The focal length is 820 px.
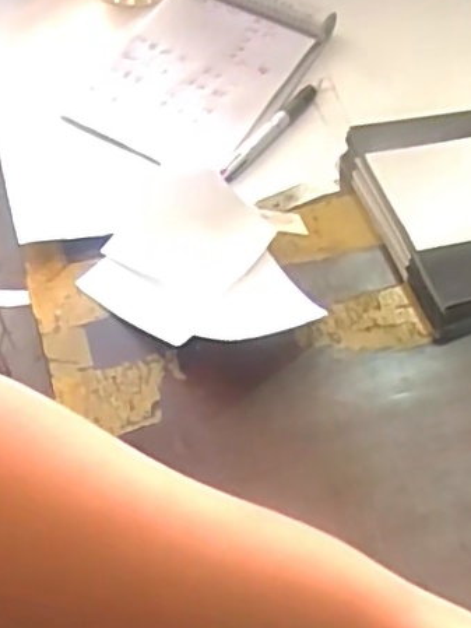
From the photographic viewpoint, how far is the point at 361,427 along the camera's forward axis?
1.659ft

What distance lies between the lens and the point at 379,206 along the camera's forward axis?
1.947ft

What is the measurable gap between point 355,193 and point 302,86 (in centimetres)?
11.4

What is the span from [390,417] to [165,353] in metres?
0.147

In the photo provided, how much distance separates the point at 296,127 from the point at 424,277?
0.180 meters

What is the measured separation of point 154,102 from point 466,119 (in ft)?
0.816

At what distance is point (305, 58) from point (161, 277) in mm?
249

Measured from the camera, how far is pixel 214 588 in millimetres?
245

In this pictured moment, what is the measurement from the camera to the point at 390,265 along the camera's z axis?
0.582 m

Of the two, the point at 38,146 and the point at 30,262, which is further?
the point at 38,146

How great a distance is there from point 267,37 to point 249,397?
349mm

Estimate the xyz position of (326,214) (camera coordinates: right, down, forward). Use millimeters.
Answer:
(67, -74, 611)

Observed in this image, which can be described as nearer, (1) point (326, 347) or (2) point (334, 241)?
(1) point (326, 347)

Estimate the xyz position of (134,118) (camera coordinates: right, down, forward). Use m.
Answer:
(-0.083, -0.160, 0.669)

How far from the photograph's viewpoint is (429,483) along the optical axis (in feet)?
1.596

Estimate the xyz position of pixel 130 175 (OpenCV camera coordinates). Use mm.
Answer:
(-78, -103, 609)

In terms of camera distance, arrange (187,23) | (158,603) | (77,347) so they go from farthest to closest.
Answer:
(187,23), (77,347), (158,603)

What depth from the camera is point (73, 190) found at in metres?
0.603

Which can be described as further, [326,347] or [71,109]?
[71,109]

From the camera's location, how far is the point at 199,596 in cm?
24.6

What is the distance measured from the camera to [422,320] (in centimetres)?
55.4

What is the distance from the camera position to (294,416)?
507mm

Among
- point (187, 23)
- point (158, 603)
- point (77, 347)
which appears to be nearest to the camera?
point (158, 603)
